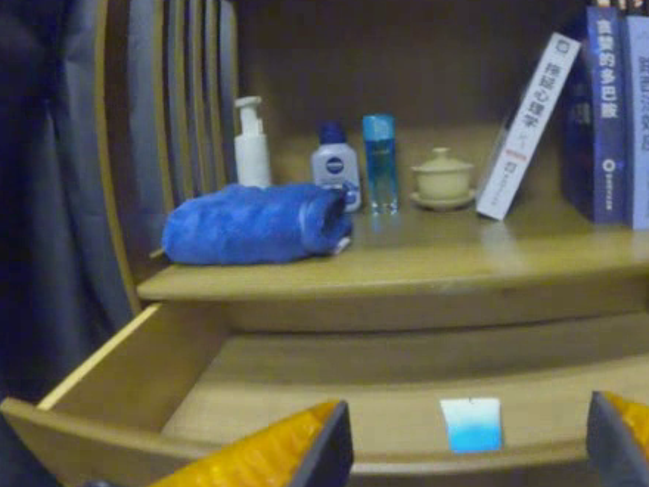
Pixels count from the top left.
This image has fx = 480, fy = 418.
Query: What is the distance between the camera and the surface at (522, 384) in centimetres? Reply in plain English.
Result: From the lens, the surface at (522, 384) is about 39.5 cm away.
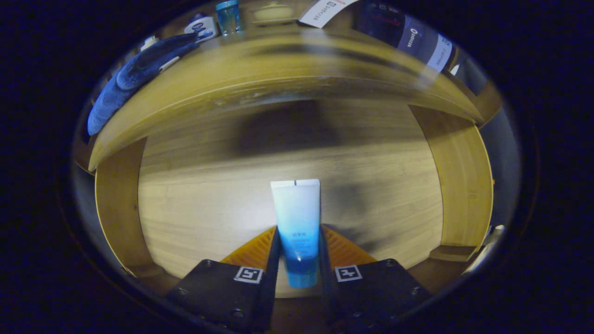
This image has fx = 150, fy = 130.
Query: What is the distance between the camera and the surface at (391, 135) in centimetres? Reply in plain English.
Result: From the lens, the surface at (391, 135) is about 18.0 cm away.
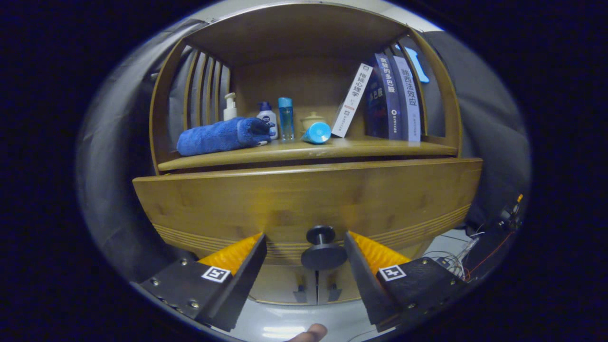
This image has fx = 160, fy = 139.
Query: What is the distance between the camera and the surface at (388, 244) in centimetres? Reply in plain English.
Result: From the lens, the surface at (388, 244) is about 15.7 cm away.
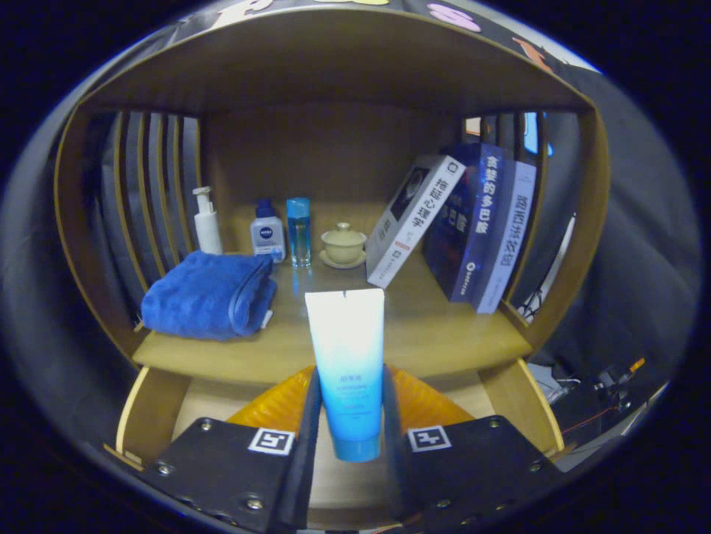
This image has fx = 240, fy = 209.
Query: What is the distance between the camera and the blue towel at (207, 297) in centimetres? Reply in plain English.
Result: From the lens, the blue towel at (207, 297) is about 24.1 cm away.
